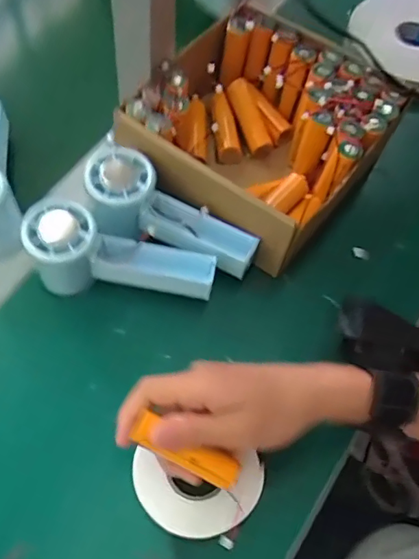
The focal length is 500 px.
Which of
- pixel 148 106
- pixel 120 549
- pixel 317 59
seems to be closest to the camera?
pixel 120 549

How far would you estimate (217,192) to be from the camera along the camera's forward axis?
41.3 centimetres

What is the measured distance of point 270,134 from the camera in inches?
20.15

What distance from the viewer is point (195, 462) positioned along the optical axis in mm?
303

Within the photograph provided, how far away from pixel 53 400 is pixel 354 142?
316 millimetres

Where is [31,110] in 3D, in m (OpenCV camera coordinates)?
(-0.244, -0.224, 0.695)

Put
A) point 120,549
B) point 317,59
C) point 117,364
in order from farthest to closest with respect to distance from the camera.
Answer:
1. point 317,59
2. point 117,364
3. point 120,549

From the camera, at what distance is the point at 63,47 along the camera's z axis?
2.050 feet

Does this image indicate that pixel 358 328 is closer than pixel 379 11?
Yes

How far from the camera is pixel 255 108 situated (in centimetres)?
51.5

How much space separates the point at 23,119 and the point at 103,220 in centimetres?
36.4

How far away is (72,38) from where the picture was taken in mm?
613

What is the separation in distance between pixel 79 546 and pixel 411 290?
397mm

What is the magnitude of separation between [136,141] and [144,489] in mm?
278

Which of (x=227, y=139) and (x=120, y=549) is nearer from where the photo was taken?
(x=120, y=549)

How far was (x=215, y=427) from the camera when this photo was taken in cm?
30.1

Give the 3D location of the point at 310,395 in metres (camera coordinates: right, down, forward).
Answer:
(0.063, 0.075, 0.320)

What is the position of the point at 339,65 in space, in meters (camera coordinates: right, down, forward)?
(0.110, -0.183, 0.488)

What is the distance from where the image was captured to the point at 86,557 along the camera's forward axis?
0.317 m

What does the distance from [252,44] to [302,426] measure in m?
0.369

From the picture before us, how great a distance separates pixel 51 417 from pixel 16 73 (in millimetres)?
488

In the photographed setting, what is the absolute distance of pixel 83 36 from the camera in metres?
0.606
